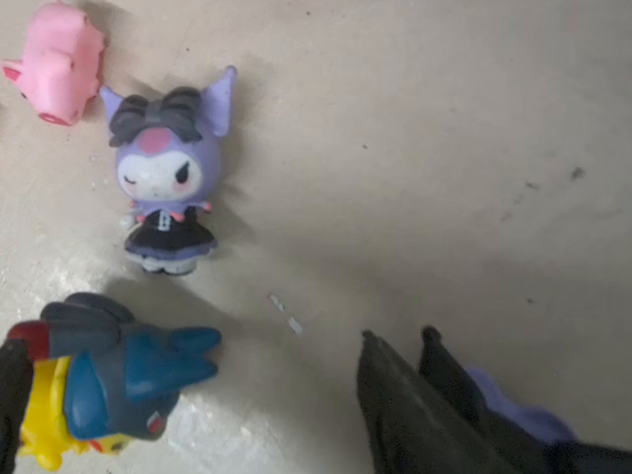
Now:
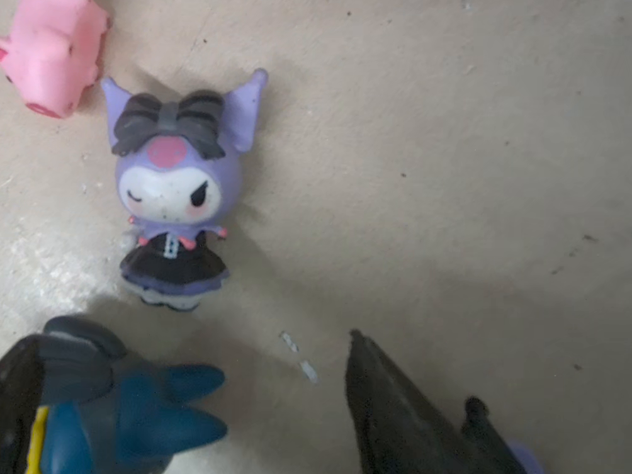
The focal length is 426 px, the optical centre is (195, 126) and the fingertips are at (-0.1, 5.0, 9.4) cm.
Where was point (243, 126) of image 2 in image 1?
[219, 115]
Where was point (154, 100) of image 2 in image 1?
[142, 99]
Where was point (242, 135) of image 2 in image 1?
[218, 122]
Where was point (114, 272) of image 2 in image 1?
[121, 254]
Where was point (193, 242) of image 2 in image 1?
[182, 215]
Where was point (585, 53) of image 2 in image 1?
[515, 26]
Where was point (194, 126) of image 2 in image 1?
[174, 116]
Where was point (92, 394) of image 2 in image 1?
[104, 346]
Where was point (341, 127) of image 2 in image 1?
[308, 111]
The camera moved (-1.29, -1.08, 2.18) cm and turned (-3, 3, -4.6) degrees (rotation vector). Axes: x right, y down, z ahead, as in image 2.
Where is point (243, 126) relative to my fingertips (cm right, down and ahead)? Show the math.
Same point in image 1: (219, 115)
Lens distortion: small
Corrected for the turn = (219, 115) rotated by (3, -3, 4.6) degrees = (198, 94)
Parallax in x = 198 - 243 = -45 px
Pixels from centre = 198 - 195 = 3 px
Depth = (focal length × move right - pixels from centre × move ahead) / parallax = (426 × (-1.29) - 3 × 2.18) / (-45) = (-549.54 - 6.54) / (-45) = -556.08 / (-45) = 12.4 cm
Right of the camera = (x - centre x) × depth / focal length = (243 - 195) × 12.4 / 426 = 1.4 cm
Down from the camera = (y - centre y) × depth / focal length = (126 - 126) × 12.4 / 426 = 0.0 cm
Offset = (right, down, depth) - fingertips = (1.4, 0.0, 12.4) - (-0.1, 5.0, 9.4) = (1.5, -5.0, 3.0) cm
If I closed now, would that point be between the fingertips? no
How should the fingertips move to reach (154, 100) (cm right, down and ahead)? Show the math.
Same point in image 1: (142, 99)
Lens distortion: small
Corrected for the turn = (142, 99) rotated by (3, -3, 4.6) degrees = (122, 71)
Parallax in x = 122 - 154 = -32 px
Pixels from centre = 122 - 195 = -73 px
Depth = (focal length × move right - pixels from centre × move ahead) / parallax = (426 × (-1.29) - (-73) × 2.18) / (-32) = (-549.54 - (-159.14)) / (-32) = -390.4 / (-32) = 12.2 cm
Right of the camera = (x - centre x) × depth / focal length = (154 - 195) × 12.2 / 426 = -1.2 cm
Down from the camera = (y - centre y) × depth / focal length = (100 - 126) × 12.2 / 426 = -0.7 cm
Offset = (right, down, depth) - fingertips = (-1.2, -0.7, 12.2) - (-0.1, 5.0, 9.4) = (-1.1, -5.7, 2.8) cm
If I closed now, would that point be between the fingertips? no
